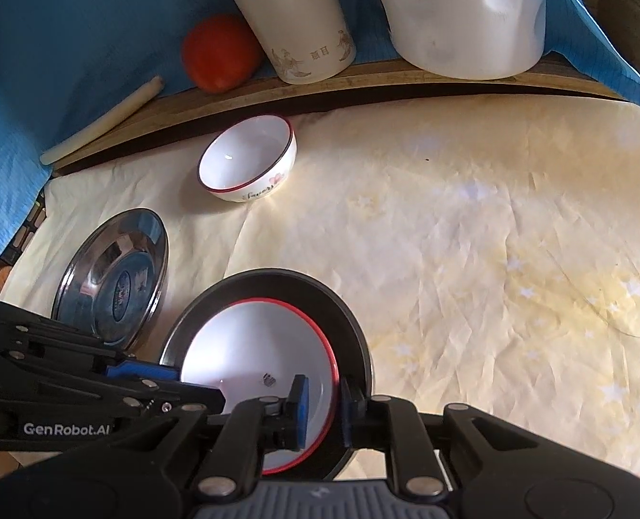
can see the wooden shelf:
yes
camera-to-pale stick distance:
34.1cm
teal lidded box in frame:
no
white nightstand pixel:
not in the image
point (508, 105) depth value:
21.2cm
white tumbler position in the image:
(292, 20)
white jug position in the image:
(465, 15)
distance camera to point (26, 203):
39.2cm
